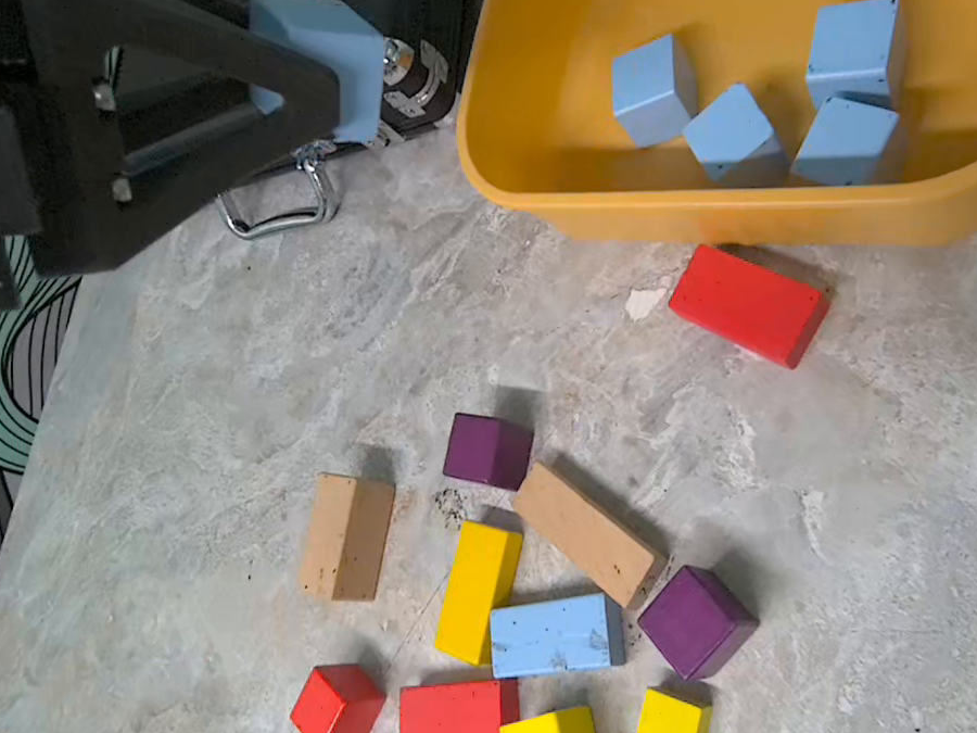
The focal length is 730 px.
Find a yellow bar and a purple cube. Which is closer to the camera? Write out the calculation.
Yellow bar: at (483, 568), depth ~ 34.6 cm
Purple cube: at (694, 618), depth ~ 27.5 cm
Compare the depths: 27.5 < 34.6
Closer to the camera: purple cube
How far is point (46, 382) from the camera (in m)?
0.68
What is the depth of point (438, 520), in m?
0.38
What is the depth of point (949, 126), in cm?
28.9
